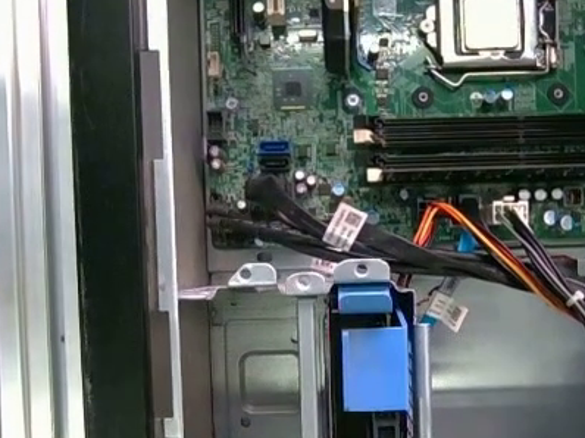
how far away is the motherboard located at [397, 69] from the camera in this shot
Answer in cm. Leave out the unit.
31.9

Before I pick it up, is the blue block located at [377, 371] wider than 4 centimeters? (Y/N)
N.

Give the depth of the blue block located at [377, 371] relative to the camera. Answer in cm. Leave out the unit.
18.2

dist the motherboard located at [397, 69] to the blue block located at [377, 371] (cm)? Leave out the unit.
20.1

